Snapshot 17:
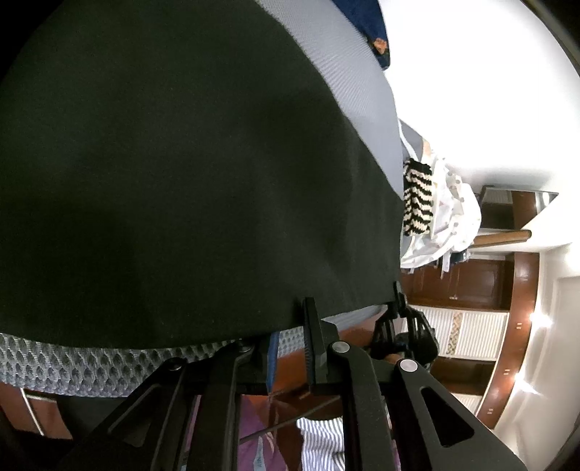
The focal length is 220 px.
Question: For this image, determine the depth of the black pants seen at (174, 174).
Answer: approximately 90 millimeters

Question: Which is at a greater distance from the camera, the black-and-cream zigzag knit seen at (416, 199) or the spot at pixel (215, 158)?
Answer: the black-and-cream zigzag knit seen at (416, 199)

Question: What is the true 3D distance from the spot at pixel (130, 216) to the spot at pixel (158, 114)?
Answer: approximately 51 millimeters

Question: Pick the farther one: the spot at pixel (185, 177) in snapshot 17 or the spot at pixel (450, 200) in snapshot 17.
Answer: the spot at pixel (450, 200) in snapshot 17

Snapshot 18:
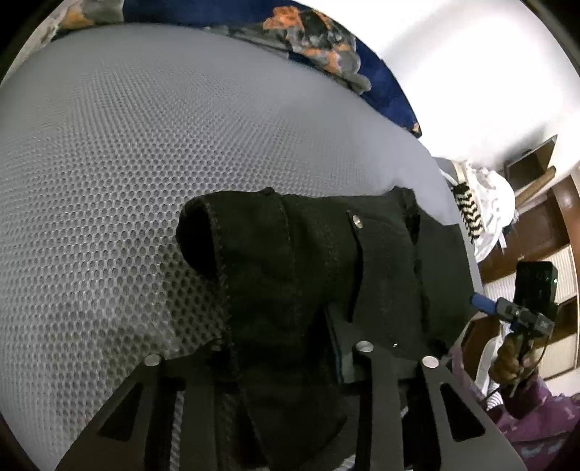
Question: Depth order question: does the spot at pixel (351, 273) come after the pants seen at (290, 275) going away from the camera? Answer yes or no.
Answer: yes

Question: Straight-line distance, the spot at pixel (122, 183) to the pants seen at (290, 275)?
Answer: approximately 121 millimeters

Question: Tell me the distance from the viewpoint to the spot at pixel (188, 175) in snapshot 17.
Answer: approximately 95 millimeters

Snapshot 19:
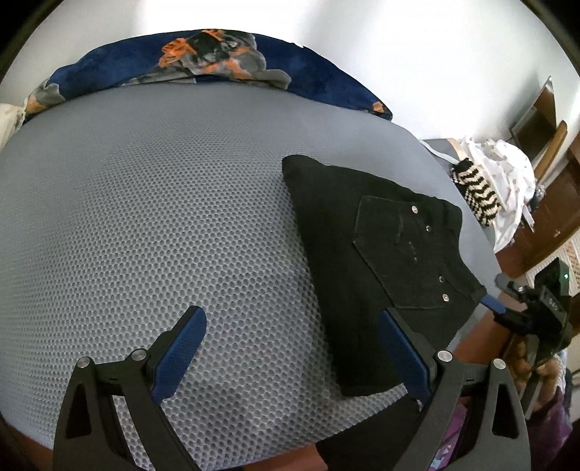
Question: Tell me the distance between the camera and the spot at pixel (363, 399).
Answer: approximately 148 millimeters

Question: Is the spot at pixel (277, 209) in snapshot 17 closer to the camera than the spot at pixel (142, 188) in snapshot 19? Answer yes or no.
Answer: yes

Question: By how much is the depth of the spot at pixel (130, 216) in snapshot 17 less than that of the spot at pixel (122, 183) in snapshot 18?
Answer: 34 millimeters

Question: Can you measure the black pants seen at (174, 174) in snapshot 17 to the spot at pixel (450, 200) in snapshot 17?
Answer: approximately 1119 millimeters

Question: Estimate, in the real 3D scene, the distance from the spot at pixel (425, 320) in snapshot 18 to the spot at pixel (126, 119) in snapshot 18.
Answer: approximately 351 millimeters

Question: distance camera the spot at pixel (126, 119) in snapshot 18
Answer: approximately 120 millimeters

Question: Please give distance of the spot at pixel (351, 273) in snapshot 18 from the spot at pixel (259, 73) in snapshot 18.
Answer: approximately 291 millimeters

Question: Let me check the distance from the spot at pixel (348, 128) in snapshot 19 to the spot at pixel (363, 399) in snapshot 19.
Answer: approximately 466 millimeters

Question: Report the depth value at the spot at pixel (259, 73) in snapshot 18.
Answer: approximately 241 millimeters

